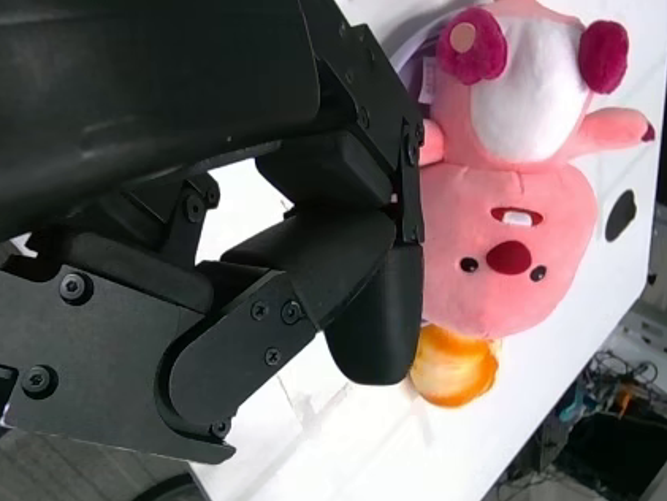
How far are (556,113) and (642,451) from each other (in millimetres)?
2910

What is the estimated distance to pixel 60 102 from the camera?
0.061 m

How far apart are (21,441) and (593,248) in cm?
97.7

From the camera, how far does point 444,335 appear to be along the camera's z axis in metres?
0.463

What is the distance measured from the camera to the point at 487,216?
0.337m

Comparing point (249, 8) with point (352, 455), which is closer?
point (249, 8)

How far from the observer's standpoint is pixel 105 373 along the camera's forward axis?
8.8 cm

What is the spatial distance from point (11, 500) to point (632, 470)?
100.83 inches

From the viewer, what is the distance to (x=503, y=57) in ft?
1.020

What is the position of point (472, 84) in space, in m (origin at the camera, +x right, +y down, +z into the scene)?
(0.070, -0.083, 0.321)

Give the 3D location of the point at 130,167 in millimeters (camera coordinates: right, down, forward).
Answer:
(-22, -9, 68)

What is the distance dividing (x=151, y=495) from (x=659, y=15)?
4.120ft

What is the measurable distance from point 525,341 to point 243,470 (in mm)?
357

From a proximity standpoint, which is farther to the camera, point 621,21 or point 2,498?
point 2,498

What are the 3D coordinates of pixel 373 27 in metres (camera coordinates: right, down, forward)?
(0.021, -0.117, 0.339)

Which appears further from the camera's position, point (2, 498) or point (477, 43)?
point (2, 498)

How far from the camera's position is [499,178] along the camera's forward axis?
0.336m

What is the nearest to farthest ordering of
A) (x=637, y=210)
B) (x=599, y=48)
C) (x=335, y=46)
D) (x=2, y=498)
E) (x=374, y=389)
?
(x=335, y=46) → (x=599, y=48) → (x=374, y=389) → (x=637, y=210) → (x=2, y=498)

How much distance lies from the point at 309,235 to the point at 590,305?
0.691m

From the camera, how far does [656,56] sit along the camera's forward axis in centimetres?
60.9

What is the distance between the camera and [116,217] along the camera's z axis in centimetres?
9.7

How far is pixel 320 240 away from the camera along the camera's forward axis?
12.0cm

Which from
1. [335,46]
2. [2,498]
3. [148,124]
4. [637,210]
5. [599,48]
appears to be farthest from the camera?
[2,498]
